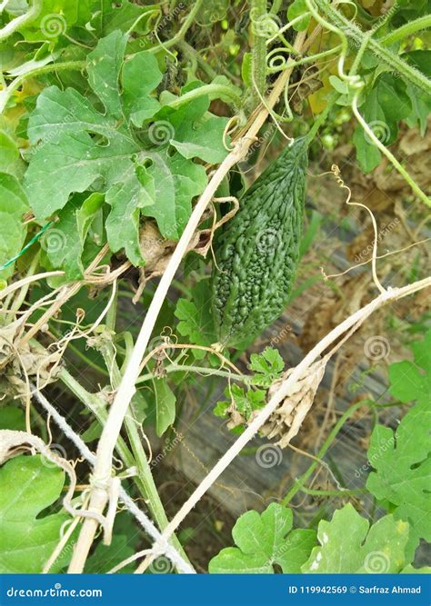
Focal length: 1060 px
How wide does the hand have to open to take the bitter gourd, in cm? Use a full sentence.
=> In reality, the bitter gourd is 5.5 centimetres wide.
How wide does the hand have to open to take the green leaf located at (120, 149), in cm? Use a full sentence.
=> In reality, the green leaf located at (120, 149) is 12.0 centimetres wide.
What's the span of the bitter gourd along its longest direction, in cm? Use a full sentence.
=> Measured along its longest side, the bitter gourd is about 14.7 centimetres.
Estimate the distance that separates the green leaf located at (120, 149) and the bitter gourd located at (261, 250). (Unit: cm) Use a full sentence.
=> The Euclidean distance from the green leaf located at (120, 149) to the bitter gourd located at (261, 250) measures 11.5 centimetres.
